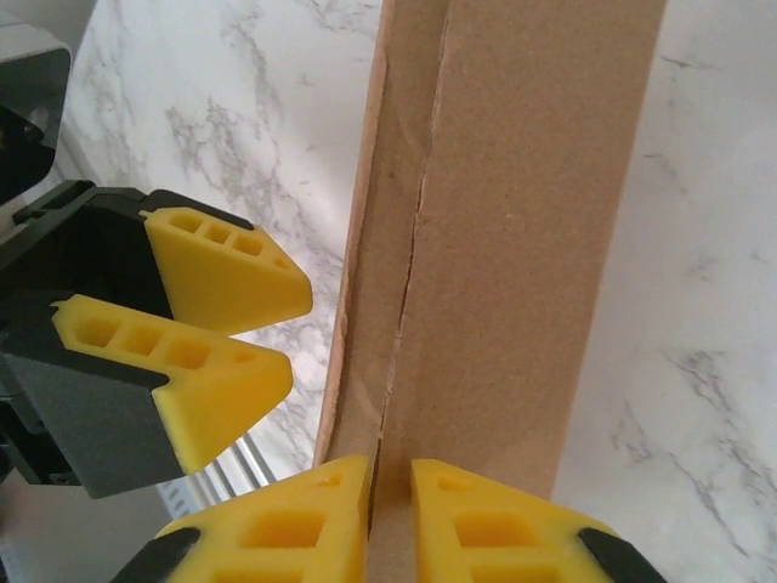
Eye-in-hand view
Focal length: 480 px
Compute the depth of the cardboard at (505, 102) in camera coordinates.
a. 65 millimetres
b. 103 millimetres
b
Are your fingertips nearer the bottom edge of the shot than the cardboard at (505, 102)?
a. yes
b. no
a
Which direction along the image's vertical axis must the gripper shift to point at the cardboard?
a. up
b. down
a
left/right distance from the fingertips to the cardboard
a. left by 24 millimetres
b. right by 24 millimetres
b
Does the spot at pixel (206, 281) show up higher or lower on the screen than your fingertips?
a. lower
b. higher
b
